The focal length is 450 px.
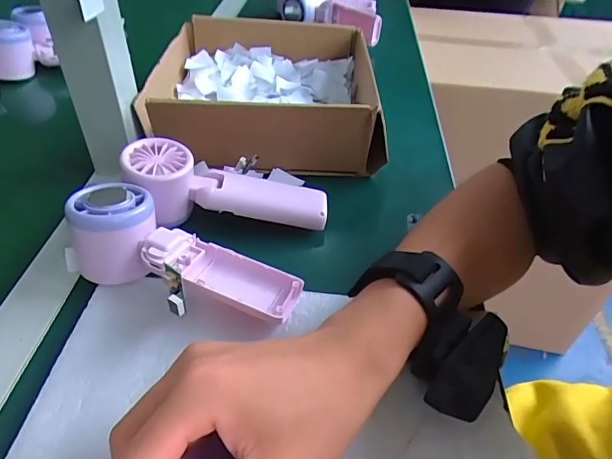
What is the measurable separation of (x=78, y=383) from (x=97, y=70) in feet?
0.759

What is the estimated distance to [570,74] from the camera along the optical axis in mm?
1118

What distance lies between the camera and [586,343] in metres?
1.158

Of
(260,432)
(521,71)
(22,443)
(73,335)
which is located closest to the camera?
(260,432)

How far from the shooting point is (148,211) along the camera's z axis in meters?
0.318

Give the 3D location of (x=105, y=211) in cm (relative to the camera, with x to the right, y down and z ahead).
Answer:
(-13.1, -1.2, 29.7)

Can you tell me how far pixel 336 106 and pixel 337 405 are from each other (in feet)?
0.874

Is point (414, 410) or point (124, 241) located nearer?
point (414, 410)

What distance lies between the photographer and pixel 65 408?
0.835 feet

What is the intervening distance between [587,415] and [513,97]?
0.985m

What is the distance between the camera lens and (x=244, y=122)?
39.2 cm

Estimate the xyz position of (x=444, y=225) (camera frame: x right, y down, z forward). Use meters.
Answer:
(0.094, -0.002, 0.307)

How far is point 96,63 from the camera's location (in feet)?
1.137

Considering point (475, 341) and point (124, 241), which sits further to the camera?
point (124, 241)

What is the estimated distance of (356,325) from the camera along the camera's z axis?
23.2cm

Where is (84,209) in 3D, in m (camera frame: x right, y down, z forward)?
(-0.146, -0.013, 0.299)

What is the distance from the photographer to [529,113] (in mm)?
1287

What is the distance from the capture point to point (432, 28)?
36.80 inches

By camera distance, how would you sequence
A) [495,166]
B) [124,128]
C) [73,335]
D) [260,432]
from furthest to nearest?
[124,128] → [495,166] → [73,335] → [260,432]

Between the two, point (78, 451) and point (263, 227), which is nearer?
point (78, 451)

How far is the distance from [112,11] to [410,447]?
365 millimetres

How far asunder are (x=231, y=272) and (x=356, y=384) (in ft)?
0.467

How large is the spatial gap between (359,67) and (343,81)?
0.026 meters
